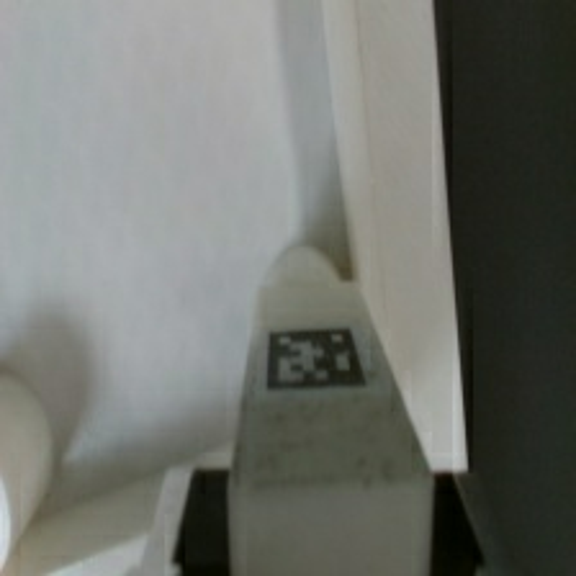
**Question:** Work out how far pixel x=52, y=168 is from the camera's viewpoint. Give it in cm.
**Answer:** Depth: 13.3 centimetres.

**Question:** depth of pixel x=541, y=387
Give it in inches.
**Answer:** 5.8 inches.

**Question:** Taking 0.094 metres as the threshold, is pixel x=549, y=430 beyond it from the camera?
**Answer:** Yes

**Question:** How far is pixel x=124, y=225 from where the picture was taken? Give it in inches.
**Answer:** Somewhere near 5.3 inches.

